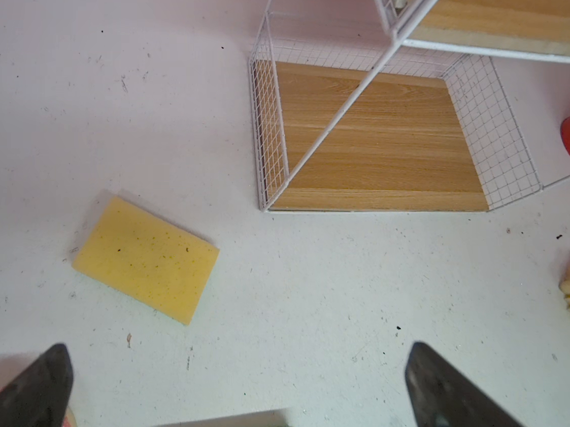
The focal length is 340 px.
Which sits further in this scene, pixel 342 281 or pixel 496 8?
pixel 342 281

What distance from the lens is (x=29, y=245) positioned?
28.8 cm

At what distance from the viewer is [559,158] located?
0.559 metres

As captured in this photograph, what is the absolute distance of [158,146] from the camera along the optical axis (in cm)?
35.7

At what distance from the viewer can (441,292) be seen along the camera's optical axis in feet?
1.376

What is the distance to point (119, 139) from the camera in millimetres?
344

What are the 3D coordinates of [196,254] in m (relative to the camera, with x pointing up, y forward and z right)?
(-0.035, 0.319, -0.085)

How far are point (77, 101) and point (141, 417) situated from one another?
0.300 meters

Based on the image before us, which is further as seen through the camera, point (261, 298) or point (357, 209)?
point (357, 209)

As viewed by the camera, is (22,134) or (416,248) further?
(416,248)

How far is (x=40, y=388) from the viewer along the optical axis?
3.09 inches

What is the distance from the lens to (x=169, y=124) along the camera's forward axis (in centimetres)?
36.9

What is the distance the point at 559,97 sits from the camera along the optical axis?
61.1 cm

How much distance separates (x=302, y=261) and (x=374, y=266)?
3.32 inches

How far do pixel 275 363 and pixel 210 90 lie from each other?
0.291 meters

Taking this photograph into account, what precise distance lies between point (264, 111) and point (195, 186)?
0.404 feet

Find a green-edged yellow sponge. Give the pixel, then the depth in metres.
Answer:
[145,260], 0.301 metres

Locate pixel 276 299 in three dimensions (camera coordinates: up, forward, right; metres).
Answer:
(-0.078, 0.354, -0.011)
